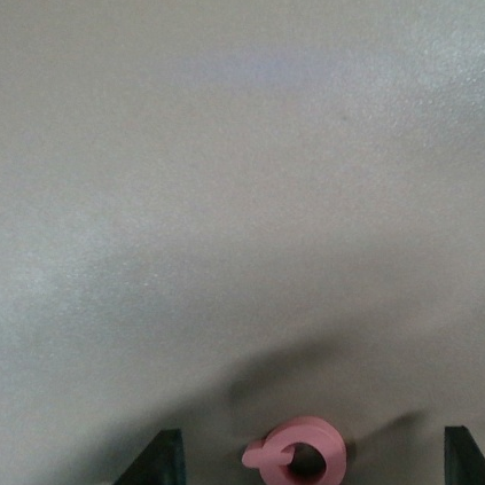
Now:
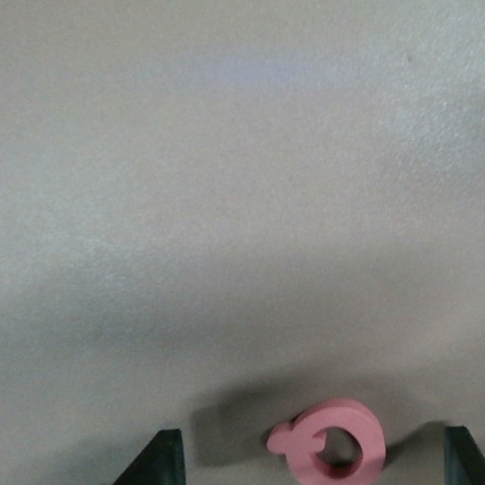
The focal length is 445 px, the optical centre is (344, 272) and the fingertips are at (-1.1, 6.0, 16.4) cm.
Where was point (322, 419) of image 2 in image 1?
[289, 436]
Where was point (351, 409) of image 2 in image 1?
[316, 427]
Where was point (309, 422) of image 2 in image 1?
[277, 439]
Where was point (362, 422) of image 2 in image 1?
[326, 438]
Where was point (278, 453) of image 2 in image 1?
[251, 467]
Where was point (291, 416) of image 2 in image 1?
[263, 434]
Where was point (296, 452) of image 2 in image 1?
[267, 465]
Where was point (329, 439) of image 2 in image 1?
[297, 452]
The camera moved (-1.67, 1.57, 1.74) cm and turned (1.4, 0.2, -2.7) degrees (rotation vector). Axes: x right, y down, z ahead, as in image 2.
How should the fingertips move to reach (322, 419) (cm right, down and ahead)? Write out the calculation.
Match in image 1: (289, 436)
Lens distortion: small
Without the rotation = (289, 436) rotated by (-1.4, -0.2, 2.7) degrees = (279, 446)
Shift in x = 279 − 322 = -43 px
Pixels from centre = 279 − 344 = -65 px
Depth = (focal length × move right − pixels from centre × move ahead) ÷ shift = (445 × (-1.67) − (-65) × 1.74) ÷ (-43) = (-743.15 − (-113.1)) ÷ (-43) = -630.05 ÷ (-43) = 14.7 cm
Right of the camera = (x − centre x) × depth ÷ focal length = (322 − 344) × 14.7 ÷ 445 = -0.7 cm
Down from the camera = (y − centre y) × depth ÷ focal length = (419 − 272) × 14.7 ÷ 445 = 4.9 cm
Offset = (right, down, depth) − fingertips = (-0.7, 4.9, 14.7) − (-1.1, 6.0, 16.4) = (0.4, -1.1, -1.7) cm
Between the fingers? maybe
